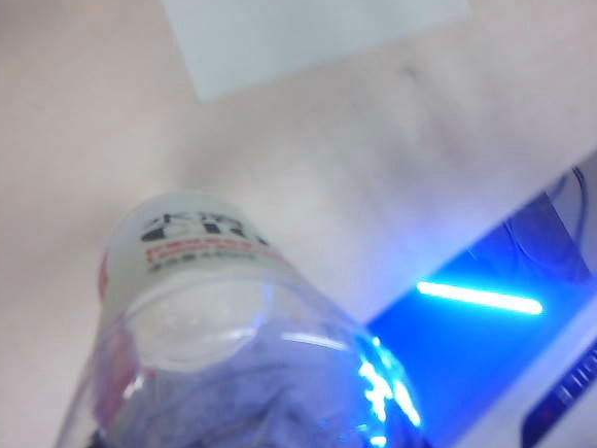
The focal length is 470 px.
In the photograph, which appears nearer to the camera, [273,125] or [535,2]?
[273,125]

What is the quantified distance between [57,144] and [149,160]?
5.4cm

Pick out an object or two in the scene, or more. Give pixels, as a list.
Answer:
- bottle (208,322)

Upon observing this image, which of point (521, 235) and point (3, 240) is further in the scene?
point (521, 235)

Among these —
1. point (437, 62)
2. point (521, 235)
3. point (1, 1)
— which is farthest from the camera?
point (521, 235)

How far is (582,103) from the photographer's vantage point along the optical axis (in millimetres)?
372

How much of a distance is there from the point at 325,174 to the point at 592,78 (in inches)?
9.36

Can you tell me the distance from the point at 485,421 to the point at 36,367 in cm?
31.7

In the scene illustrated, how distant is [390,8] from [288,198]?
15.5cm

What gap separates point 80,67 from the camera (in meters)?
0.291

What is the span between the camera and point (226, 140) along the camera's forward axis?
0.312m

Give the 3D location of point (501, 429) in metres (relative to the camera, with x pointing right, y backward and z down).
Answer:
(0.157, -0.359, 0.159)

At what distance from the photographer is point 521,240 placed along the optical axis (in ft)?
3.719

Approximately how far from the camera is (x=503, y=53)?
0.354 metres

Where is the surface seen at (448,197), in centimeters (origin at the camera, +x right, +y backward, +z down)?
(11.3, -34.9, -2.0)

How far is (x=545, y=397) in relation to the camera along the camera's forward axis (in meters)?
0.366

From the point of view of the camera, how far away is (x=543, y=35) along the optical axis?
0.362 m

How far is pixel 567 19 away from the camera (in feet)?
1.199
